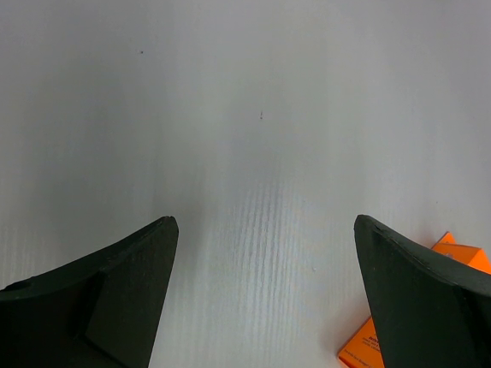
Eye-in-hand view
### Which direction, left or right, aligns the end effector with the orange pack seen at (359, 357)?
Right

